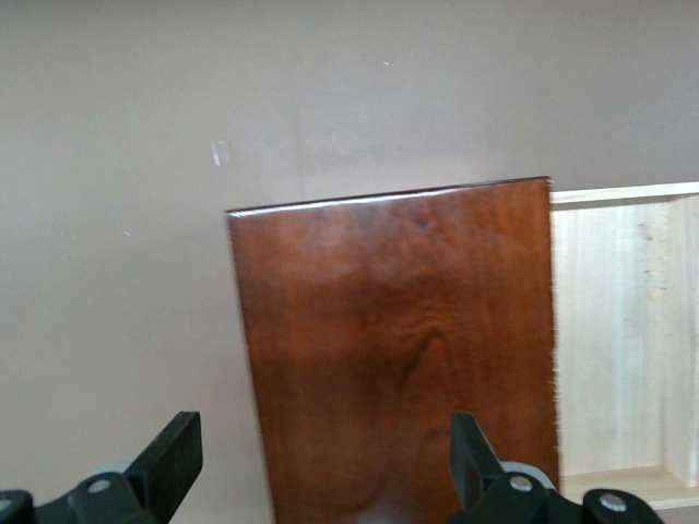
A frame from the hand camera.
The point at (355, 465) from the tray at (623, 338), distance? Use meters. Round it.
Best guess: 0.31 metres.
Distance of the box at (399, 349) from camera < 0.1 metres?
nope
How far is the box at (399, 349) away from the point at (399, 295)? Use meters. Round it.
Close to 0.05 metres.
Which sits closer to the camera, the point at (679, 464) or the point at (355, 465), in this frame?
I'd say the point at (355, 465).
